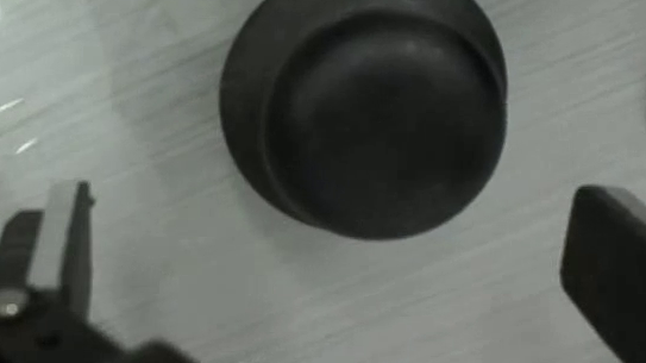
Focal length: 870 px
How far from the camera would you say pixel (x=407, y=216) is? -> I'd say 16.8cm.
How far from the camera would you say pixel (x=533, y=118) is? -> I'd say 23.5cm.
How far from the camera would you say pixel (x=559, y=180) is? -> I'd say 24.2cm.
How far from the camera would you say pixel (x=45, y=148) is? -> I'd say 22.1cm.
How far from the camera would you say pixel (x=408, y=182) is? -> I'd say 16.4cm.
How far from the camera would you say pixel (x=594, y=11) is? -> I'd say 22.7cm.
